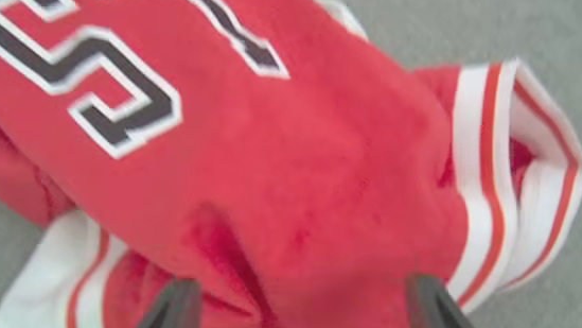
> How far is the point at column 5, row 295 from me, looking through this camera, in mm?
Roughly 169 millimetres.
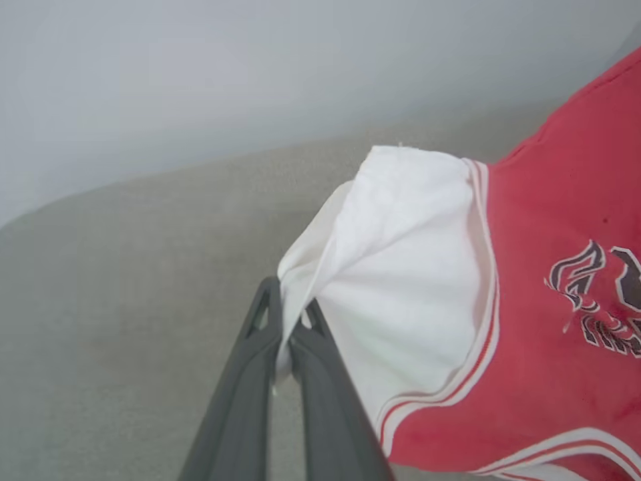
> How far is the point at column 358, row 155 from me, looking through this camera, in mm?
Roughly 327 millimetres.
